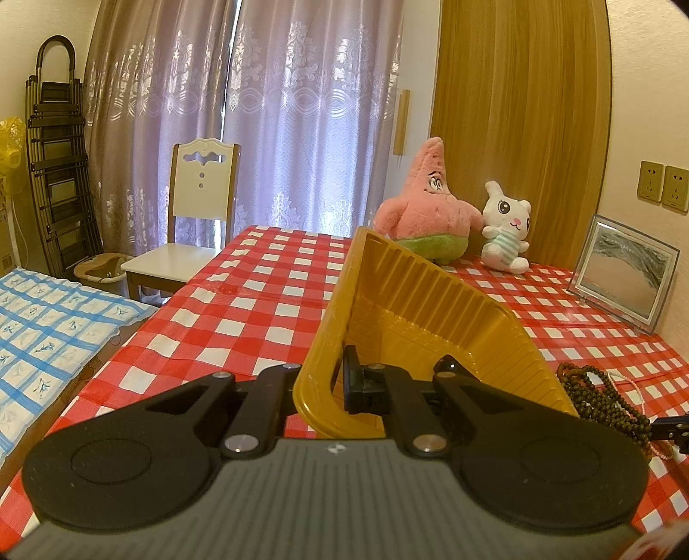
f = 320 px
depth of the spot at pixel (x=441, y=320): 0.342 m
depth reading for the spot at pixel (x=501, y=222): 0.581 m
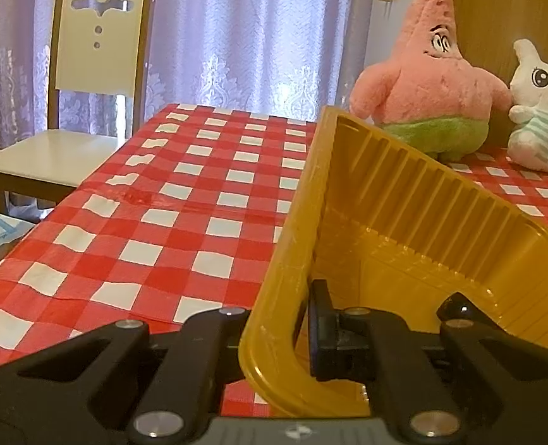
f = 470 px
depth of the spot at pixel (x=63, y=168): 1.251 m
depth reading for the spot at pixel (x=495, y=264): 0.342 m
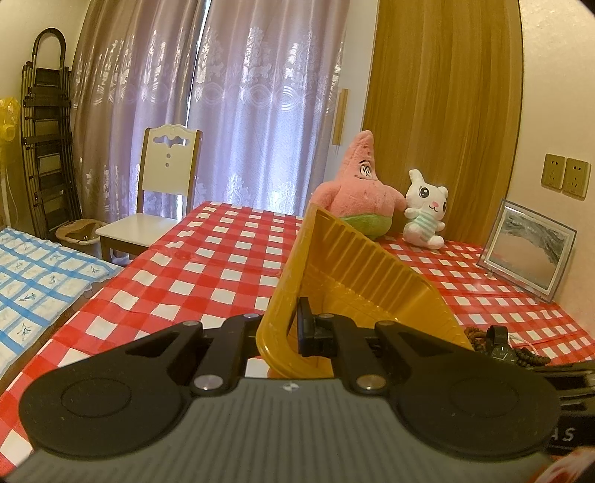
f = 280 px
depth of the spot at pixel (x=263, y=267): 0.420 m
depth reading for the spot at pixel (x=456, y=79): 0.559 m
